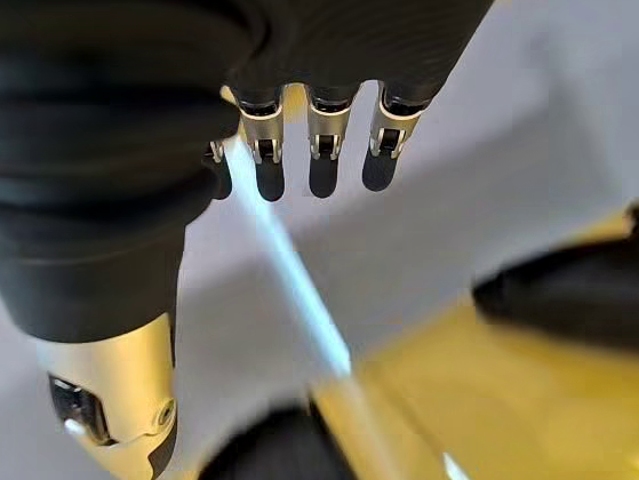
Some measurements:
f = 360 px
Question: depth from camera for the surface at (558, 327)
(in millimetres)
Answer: 191 mm

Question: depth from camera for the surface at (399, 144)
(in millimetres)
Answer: 167 mm

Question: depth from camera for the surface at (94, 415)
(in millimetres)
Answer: 71 mm

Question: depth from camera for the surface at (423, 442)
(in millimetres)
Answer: 161 mm

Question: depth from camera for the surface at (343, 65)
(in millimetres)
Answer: 88 mm

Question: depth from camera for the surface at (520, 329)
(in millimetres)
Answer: 205 mm

